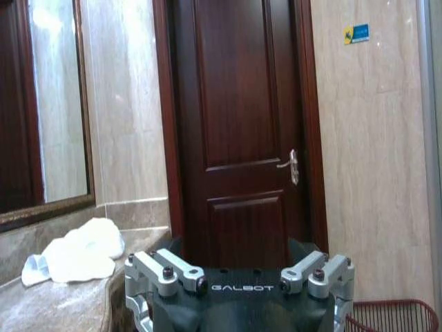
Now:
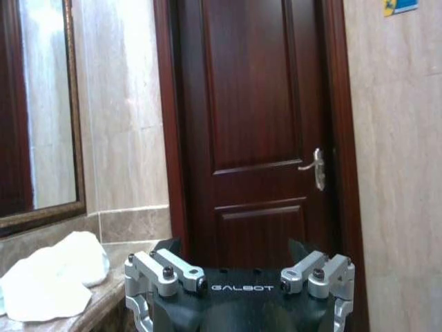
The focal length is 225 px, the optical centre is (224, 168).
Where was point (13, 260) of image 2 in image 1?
[44, 240]
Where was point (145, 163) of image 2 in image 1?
[147, 161]
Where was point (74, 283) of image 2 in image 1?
[99, 257]
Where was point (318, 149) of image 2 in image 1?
[293, 149]
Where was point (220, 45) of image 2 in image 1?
[212, 60]
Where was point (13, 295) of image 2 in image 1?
[54, 265]
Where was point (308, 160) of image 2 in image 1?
[285, 159]
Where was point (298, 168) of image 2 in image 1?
[277, 166]
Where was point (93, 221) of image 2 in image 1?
[100, 212]
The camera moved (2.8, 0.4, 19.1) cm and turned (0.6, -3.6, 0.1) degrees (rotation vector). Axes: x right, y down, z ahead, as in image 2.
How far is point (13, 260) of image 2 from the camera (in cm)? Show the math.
Same point in image 1: (44, 240)
Lens distortion: small, but non-square pixels can throw off triangulation
Depth ≈ 70.2 cm
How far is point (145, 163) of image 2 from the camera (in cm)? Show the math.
Same point in image 1: (147, 161)
Lens distortion: small
With the camera's turn undone = (147, 161) rotated by (-0.6, 3.6, -0.1) degrees = (162, 164)
Parallax in x = 162 − 145 = 17 px
Pixels from centre = 162 − 224 = -62 px
Depth = (focal length × move right − pixels from centre × move ahead) ÷ parallax = (225 × 2.8 − (-62) × 19.1) ÷ 17 = (630 − (-1184.2)) ÷ 17 = 1814.2 ÷ 17 = 106.7 cm
